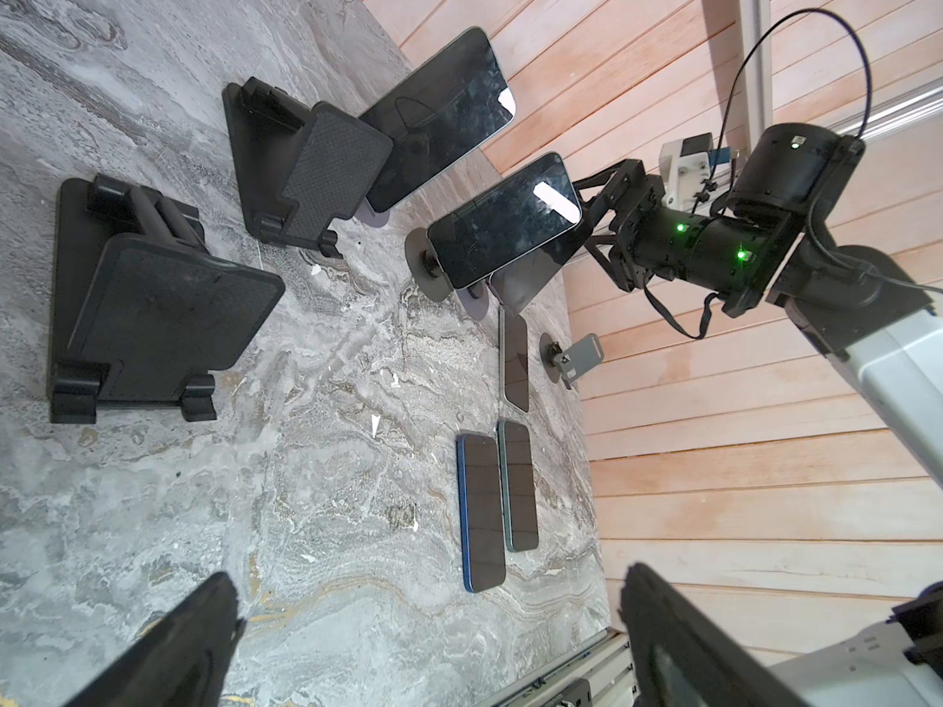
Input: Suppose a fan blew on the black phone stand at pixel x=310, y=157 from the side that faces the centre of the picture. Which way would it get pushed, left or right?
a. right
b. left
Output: b.
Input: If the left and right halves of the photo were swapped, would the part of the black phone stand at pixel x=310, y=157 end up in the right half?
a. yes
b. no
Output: a.
